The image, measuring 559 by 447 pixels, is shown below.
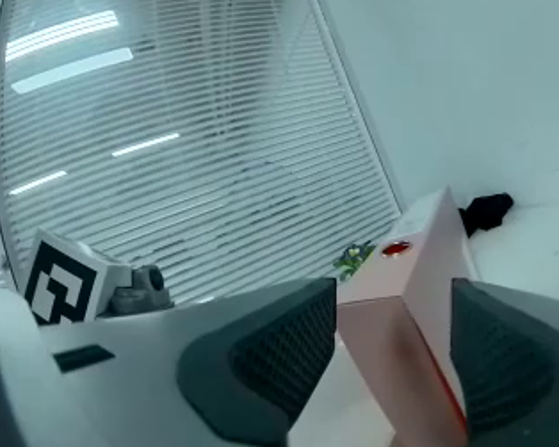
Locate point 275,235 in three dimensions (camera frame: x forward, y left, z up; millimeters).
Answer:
(773, 12, -34)

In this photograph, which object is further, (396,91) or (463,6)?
(396,91)

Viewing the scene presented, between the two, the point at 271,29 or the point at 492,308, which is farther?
the point at 271,29

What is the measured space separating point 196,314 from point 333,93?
0.868 m

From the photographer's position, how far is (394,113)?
78.3 cm

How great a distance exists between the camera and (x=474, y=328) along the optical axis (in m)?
0.082

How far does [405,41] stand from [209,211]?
0.874 metres

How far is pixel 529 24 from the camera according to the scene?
330mm

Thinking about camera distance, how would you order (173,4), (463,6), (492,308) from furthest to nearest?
(173,4) > (463,6) > (492,308)

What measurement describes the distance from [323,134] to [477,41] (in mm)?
561

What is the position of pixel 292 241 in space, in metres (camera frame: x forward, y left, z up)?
(0.781, -0.036, -0.049)

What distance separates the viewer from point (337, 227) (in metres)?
0.806

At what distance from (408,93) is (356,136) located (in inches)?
10.29

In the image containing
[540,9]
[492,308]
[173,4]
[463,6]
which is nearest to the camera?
[492,308]

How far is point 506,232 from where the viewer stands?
0.562 m

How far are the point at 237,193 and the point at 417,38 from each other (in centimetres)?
79.2

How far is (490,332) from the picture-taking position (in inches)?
2.83

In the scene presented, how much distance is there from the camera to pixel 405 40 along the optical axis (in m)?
0.756

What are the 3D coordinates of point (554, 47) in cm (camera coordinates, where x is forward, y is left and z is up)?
(30.3, -60.7, 38.5)

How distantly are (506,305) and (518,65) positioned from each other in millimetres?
753

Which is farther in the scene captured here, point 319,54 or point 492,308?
point 319,54

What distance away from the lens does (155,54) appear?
27.83 inches

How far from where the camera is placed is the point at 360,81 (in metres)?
0.764
